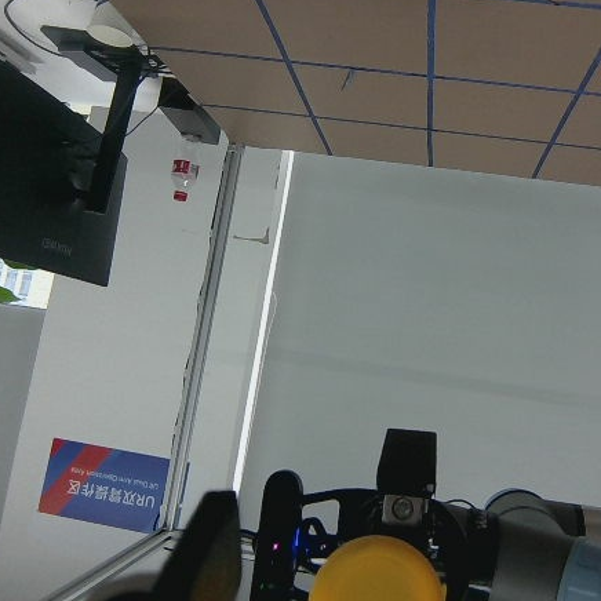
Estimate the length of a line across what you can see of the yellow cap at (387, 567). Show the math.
True size ≈ 3.9 cm
Edge pixels: (321, 567), (432, 567)
Apparent size = 432 - 321 = 111 px
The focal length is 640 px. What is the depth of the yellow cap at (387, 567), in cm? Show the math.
Depth = focal length · true size / apparent size = 640 · 3.9 / 111 = 22.5 cm
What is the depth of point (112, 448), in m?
2.590
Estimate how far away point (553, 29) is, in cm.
85.7
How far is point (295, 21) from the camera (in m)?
0.931
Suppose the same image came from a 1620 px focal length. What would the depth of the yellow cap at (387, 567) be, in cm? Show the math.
Depth = focal length · true size / apparent size = 1620 · 3.9 / 111 = 56.9 cm
